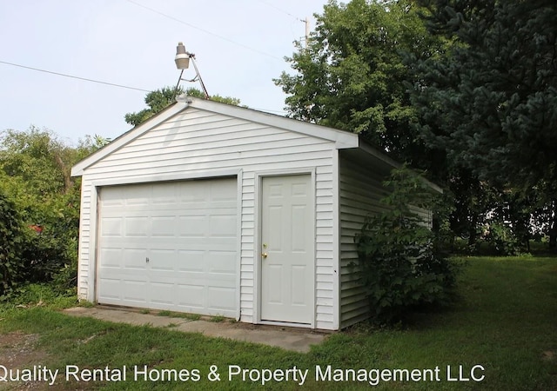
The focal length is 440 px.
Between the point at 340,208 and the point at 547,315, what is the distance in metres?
3.69

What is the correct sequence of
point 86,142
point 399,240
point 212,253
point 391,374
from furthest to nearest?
point 86,142
point 212,253
point 399,240
point 391,374

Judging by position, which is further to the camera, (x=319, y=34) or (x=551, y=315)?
(x=319, y=34)

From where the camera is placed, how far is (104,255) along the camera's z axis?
8.41 m

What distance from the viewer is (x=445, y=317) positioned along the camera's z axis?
267 inches

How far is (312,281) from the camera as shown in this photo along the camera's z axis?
6141 millimetres

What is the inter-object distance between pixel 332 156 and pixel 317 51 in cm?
1267

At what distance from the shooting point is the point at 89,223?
855cm

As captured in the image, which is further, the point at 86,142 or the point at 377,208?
the point at 86,142

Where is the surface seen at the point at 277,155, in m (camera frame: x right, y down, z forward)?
(-0.02, -0.61, 6.59)

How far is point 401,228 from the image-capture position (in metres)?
6.15

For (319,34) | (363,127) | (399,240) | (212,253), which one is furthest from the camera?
(319,34)

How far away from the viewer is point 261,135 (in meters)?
6.77

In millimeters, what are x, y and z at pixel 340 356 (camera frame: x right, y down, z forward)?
(688, 1786, 4867)

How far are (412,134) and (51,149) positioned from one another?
22141mm

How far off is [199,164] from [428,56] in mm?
10555

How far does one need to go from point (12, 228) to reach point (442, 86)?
8.05m

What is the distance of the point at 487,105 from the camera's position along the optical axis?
123 inches

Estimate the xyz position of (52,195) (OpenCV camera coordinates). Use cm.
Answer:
(-549, 1, 1070)

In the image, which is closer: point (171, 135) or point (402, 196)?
point (402, 196)

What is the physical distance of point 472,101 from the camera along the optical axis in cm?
324

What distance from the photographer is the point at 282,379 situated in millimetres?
4297

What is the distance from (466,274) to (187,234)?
290 inches
